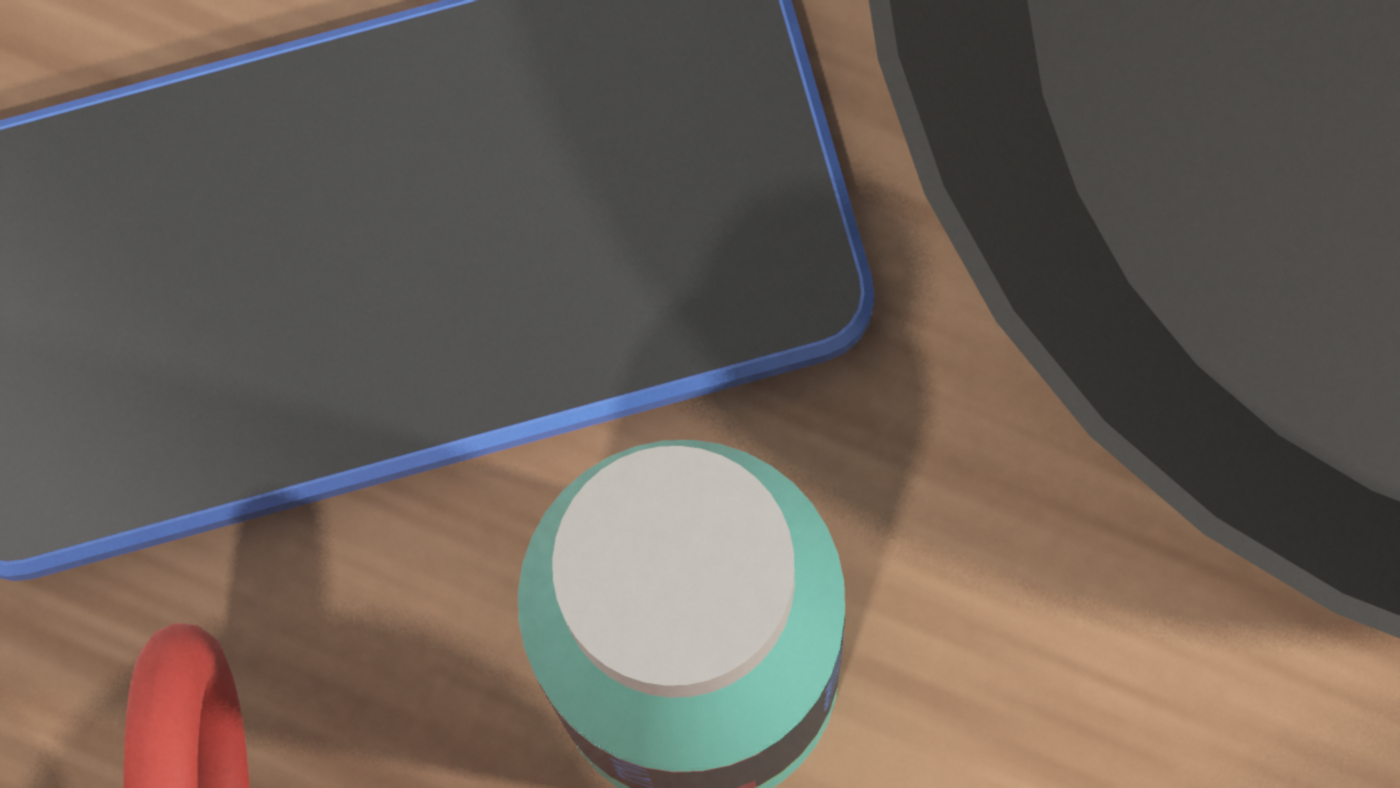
Q1. Using depth, how far is the point at (829, 76) from the bottle near (685, 617) in cm?
A1. 14.5 cm

Q2. I want the depth gap: how far behind the bottle near (685, 617) is the point at (829, 76) in cm?
A2. 12.0 cm

Q3. What's the camera depth reading for the point at (986, 25) in cm?
A3. 56.5 cm

Q4. how far away is the point at (437, 314) from the camera in this shot
[cm]
A4. 56.9 cm

Q5. Find the distance between the point at (1195, 708) and the camera. [cm]
A5. 56.3 cm

Q6. depth of the point at (514, 378)
[cm]
A6. 56.7 cm

